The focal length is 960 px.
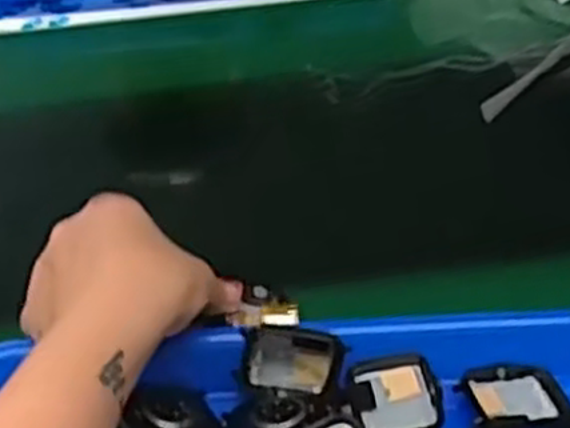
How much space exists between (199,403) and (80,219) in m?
0.09

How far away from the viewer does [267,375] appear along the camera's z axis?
1.378ft

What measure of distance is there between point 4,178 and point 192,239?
1.294 ft

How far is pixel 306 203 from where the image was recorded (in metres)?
1.15

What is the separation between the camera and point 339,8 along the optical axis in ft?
2.84

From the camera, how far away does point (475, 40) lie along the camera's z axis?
0.88 metres

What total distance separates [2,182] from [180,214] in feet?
1.29

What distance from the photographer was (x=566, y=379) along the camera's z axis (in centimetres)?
44.4

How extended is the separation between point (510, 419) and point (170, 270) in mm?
159

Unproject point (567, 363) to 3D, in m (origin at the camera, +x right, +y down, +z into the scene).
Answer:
(0.132, 0.070, 0.447)

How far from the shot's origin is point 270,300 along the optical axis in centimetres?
48.3

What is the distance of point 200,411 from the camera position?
0.41 meters

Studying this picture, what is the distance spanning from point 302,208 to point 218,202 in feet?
0.33

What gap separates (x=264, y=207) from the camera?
3.756 ft

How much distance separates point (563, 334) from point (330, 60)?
0.49 m

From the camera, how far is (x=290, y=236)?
1155mm

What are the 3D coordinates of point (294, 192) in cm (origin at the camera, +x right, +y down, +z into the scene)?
(1.1, -2.4, 114.8)

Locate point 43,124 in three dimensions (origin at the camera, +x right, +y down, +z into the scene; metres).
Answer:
(-0.310, -0.113, 1.242)
